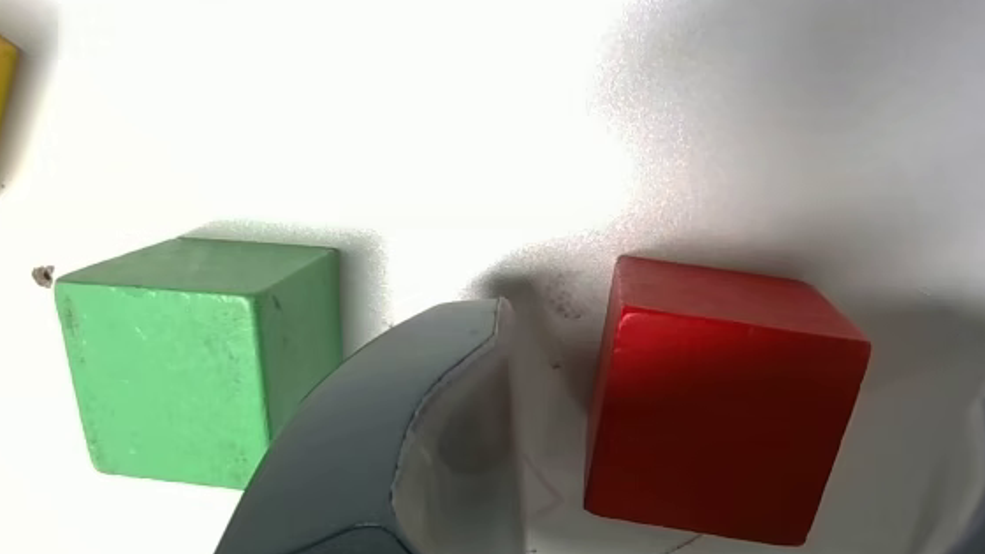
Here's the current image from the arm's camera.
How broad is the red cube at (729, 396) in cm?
4.1 centimetres
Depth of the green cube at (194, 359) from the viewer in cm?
12.4 centimetres
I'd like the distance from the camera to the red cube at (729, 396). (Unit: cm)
11.1 centimetres
